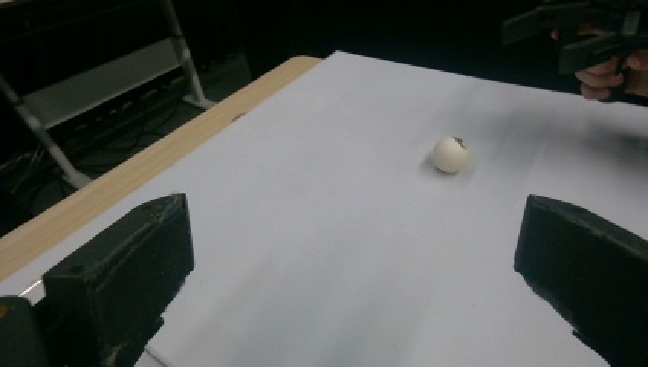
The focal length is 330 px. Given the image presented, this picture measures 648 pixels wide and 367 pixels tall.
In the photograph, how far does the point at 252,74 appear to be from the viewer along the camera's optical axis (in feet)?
5.494

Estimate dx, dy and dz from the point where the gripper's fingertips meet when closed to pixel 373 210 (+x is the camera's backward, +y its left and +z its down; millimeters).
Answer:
(-236, -42, 20)

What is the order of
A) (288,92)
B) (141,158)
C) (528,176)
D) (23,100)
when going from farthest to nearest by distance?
(23,100), (288,92), (141,158), (528,176)

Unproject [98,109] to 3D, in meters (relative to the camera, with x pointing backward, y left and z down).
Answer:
(-1.834, 1.257, -0.415)

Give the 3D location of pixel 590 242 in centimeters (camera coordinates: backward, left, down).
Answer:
(-6.4, -5.2, 1.1)

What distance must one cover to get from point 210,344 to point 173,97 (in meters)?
2.090

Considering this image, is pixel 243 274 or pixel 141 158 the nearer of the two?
pixel 243 274

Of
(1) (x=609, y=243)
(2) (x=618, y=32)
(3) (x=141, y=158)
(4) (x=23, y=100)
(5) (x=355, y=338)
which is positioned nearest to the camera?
(1) (x=609, y=243)

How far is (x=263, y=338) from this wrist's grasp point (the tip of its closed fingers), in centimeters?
19.3

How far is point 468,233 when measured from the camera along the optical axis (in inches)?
12.57

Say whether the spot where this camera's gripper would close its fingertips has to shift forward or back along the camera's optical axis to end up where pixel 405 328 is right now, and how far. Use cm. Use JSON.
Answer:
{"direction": "forward", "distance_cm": 14.4}

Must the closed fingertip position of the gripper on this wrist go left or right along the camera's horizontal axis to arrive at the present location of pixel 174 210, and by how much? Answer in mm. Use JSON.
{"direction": "left", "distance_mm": 44}

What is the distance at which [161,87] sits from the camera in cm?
210.3

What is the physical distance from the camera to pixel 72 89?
1485 mm

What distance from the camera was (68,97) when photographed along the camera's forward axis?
4.860ft

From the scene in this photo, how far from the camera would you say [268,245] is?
1.068ft

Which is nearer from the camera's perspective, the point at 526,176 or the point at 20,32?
the point at 526,176

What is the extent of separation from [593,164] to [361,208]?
27.3cm

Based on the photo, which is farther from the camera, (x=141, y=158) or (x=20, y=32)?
(x=20, y=32)

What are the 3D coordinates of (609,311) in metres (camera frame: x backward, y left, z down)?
(-0.063, -0.055, 0.024)

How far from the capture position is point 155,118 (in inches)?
74.34

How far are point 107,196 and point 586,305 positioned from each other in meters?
0.482

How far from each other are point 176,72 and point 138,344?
239.0cm

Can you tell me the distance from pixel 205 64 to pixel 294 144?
82.51 inches

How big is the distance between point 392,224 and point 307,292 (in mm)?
109

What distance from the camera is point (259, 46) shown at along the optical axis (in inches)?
61.35

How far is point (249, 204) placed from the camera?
36.8 cm
